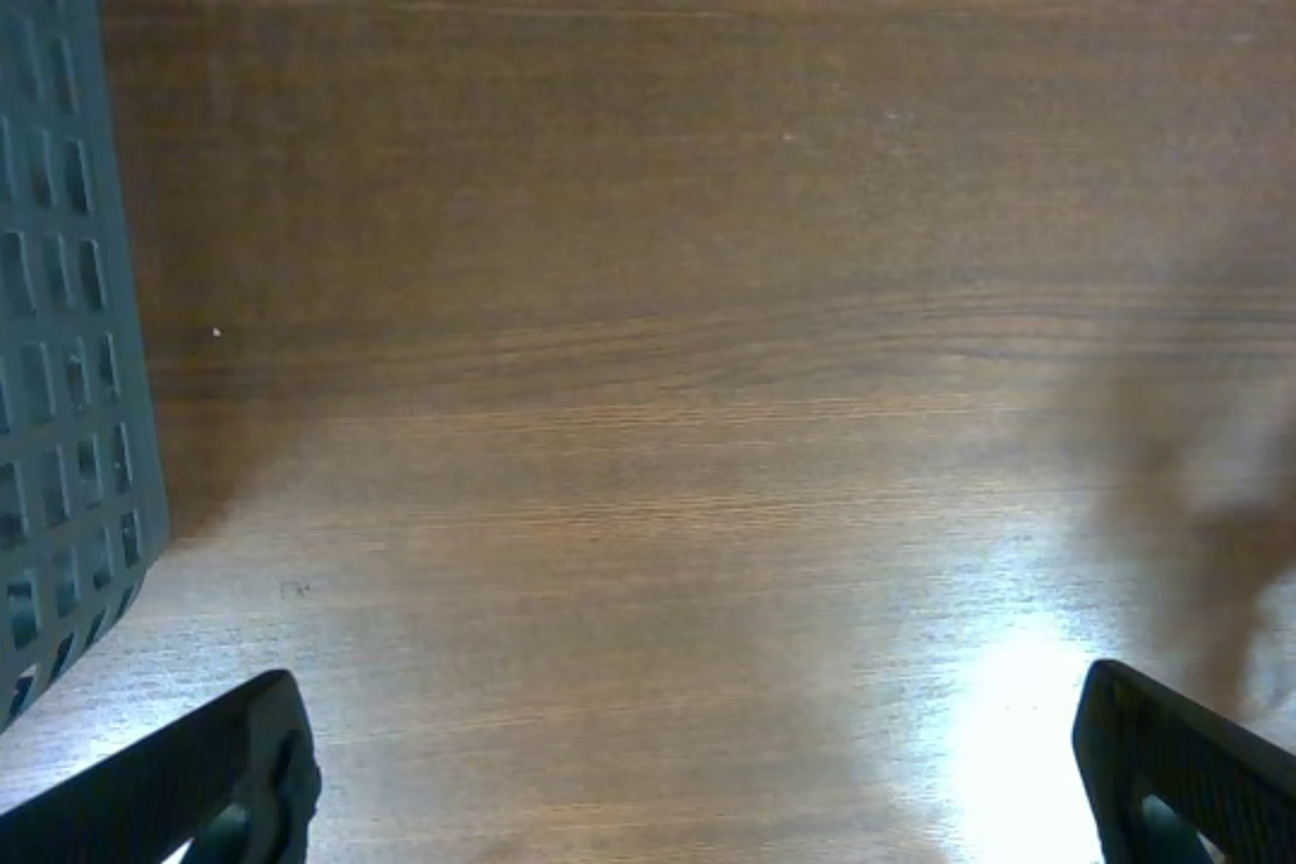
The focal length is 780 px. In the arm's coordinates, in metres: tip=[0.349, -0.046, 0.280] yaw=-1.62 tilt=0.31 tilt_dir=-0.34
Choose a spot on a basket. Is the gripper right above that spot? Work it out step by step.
Basket: pixel (25, 361)
Where the gripper would land: (642, 408)
Offset right in the picture ≈ -0.215 m
Offset up in the picture ≈ 0.028 m
Picture right, in the arm's axes = (cos(yaw), sin(yaw)) = (cos(-1.62), sin(-1.62)) = (-0.049, -0.999)
Picture up, in the arm's axes = (-sin(yaw), cos(yaw)) = (0.999, -0.049)
Move = offset right * picture right + offset up * picture up = -0.215 * (-0.049, -0.999) + 0.028 * (0.999, -0.049) = (0.039, 0.213) m
Goal = tip + move = (0.349, -0.046) + (0.039, 0.213) = (0.388, 0.167) m
Distance to move = sqrt(0.039^2 + 0.213^2) = 0.217 m
Lined up (within 0.02 m)? 0.217 >= 0.02, so no
